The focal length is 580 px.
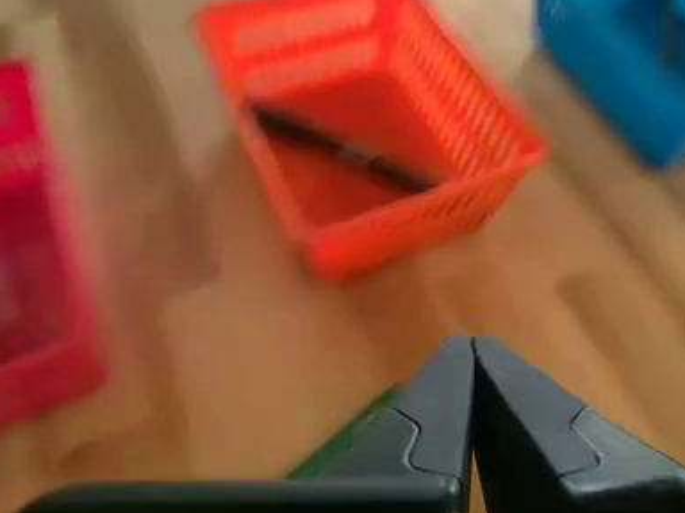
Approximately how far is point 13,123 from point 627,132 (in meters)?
0.307

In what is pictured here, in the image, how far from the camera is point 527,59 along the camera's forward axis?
0.349m

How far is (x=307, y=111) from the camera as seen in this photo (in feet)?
1.067

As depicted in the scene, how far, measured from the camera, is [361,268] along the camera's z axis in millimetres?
266

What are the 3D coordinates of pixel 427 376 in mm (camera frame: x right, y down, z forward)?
(13, 18, 83)

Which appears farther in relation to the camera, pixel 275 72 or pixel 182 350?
pixel 275 72

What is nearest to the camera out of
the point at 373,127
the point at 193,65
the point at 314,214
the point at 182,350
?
the point at 182,350

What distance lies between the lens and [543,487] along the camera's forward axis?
0.197ft

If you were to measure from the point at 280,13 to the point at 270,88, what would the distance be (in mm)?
40

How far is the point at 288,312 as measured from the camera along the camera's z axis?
261 mm

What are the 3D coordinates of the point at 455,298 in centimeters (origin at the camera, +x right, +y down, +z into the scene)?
(5.2, 1.9, 26.0)

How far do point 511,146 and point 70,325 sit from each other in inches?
8.10

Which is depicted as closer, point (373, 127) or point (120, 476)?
point (120, 476)

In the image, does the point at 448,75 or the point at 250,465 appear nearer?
the point at 250,465

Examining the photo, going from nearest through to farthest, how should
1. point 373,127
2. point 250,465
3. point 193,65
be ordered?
point 250,465, point 373,127, point 193,65

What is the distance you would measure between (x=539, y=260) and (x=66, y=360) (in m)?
0.199

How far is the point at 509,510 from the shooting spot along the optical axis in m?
0.075

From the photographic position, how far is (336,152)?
30.4 cm

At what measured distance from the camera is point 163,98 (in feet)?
1.117

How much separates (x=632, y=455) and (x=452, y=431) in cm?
2.0

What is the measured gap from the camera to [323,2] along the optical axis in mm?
307

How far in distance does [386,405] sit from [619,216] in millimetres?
156

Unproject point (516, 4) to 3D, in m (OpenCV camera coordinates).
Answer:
(0.119, -0.173, 0.382)
